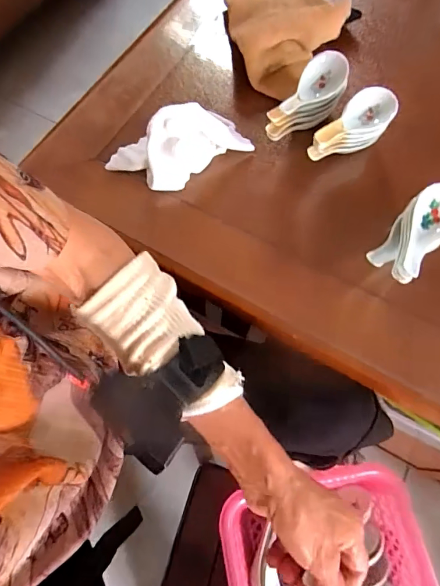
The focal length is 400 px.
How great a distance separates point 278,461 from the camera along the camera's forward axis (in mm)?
302

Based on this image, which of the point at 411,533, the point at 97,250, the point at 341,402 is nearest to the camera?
the point at 97,250

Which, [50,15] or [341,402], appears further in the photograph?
[50,15]

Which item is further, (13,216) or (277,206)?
(277,206)

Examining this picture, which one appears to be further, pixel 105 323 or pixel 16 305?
pixel 16 305

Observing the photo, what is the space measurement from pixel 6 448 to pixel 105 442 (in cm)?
12.2

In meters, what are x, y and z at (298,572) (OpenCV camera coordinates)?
(0.060, 0.214, 0.330)

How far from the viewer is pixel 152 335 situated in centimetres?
29.5

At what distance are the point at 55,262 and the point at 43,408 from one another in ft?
0.439

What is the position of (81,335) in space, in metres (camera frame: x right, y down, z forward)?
(-0.143, 0.042, 0.418)

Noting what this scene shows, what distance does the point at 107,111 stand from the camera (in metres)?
0.481

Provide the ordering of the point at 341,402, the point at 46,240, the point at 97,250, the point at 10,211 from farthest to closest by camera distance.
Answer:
the point at 341,402
the point at 97,250
the point at 46,240
the point at 10,211

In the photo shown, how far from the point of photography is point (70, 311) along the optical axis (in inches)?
16.03

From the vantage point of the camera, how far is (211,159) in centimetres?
46.8

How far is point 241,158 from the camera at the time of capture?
47.2 centimetres

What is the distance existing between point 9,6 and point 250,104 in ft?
4.417

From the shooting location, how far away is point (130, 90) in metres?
0.504

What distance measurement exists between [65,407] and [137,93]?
1.275 feet

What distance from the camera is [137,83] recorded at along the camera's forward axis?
1.666ft

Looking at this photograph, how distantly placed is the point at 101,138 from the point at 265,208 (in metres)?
0.235

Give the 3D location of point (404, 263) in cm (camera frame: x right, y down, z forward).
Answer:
(16.1, -2.7, 35.6)

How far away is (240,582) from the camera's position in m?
0.462

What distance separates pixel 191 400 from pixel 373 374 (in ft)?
0.601
